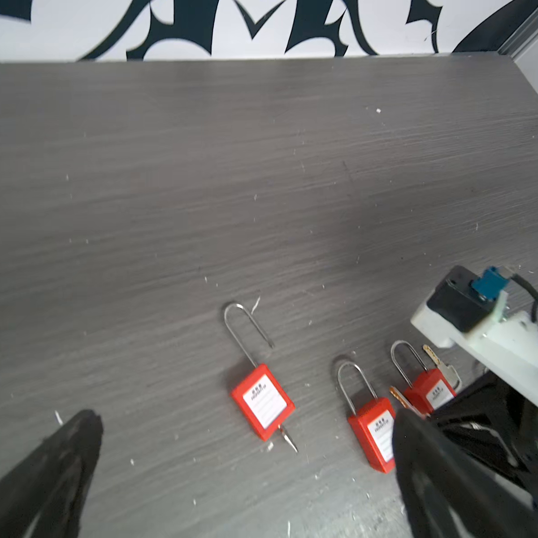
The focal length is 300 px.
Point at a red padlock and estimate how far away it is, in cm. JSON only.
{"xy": [372, 421], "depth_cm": 27.4}
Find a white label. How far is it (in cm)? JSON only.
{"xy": [262, 396], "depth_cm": 26.1}
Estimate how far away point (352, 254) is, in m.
0.359
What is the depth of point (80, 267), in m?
0.289
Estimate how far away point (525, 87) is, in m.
0.589
